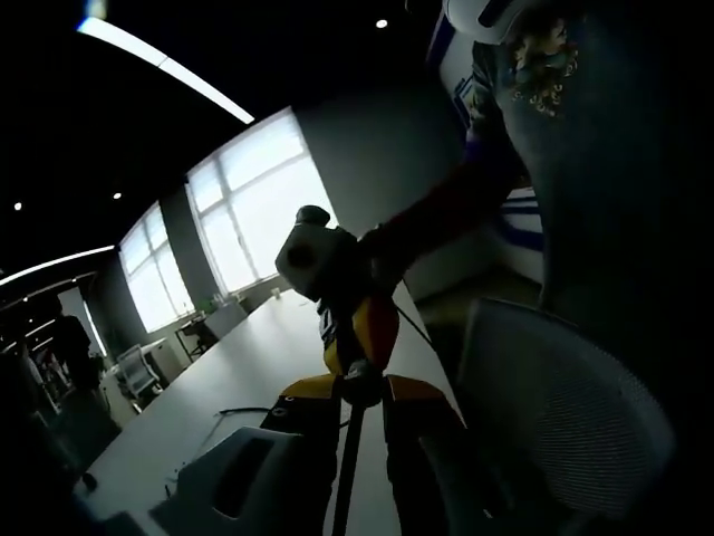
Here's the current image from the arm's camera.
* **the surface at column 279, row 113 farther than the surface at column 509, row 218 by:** 1.6 feet.
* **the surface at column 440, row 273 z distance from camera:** 8.0 feet.
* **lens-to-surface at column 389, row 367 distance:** 1.6 feet.
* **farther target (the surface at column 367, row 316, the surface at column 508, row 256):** The surface at column 508, row 256.
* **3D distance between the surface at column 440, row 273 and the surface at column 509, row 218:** 3.1 feet.
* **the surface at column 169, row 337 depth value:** 10.2 feet.
